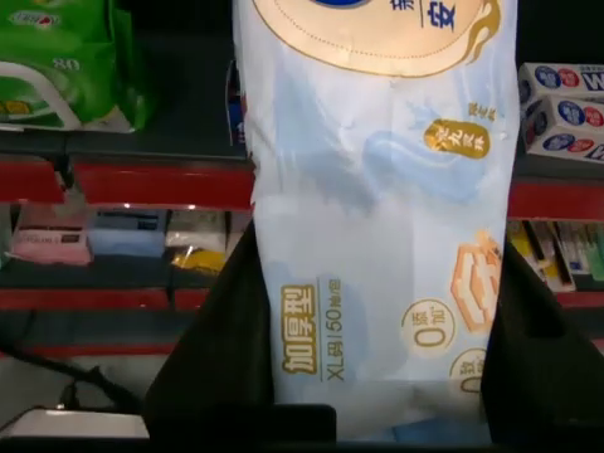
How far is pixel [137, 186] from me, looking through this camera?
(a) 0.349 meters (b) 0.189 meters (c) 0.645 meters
a

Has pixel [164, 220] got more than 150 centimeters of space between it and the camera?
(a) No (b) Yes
a

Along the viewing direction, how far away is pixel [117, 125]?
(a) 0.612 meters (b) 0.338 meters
b

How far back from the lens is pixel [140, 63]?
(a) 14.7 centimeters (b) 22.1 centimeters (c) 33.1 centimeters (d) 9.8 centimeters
c

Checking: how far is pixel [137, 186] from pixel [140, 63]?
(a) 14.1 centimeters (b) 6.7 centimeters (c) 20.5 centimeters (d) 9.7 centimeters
d

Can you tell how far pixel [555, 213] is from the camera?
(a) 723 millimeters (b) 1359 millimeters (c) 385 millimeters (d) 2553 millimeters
c

